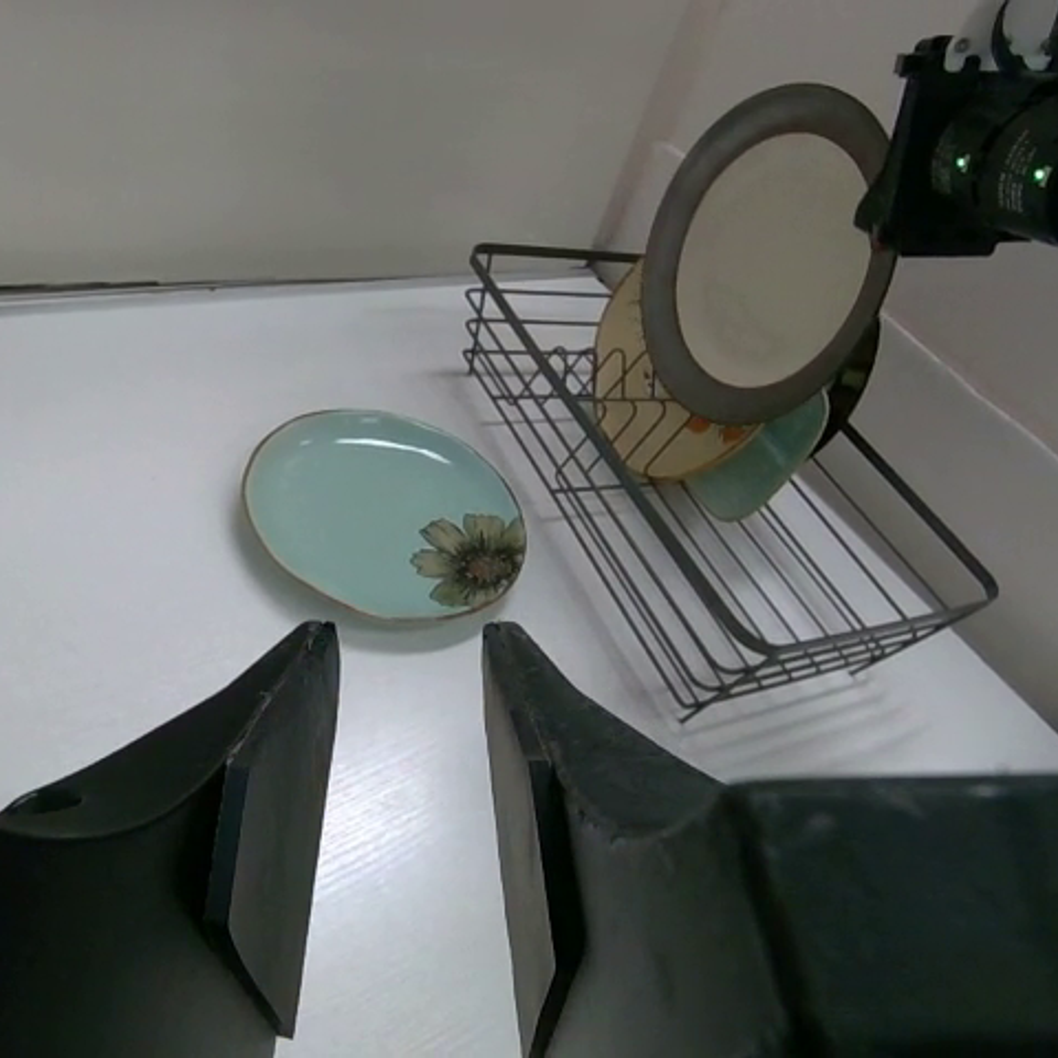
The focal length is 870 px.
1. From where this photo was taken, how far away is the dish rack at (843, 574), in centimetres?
73.2 centimetres
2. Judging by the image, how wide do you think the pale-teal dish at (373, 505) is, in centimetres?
19.4 centimetres
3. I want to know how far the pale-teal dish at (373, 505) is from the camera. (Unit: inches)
23.6 inches
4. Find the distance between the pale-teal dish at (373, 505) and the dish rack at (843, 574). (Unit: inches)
16.3 inches
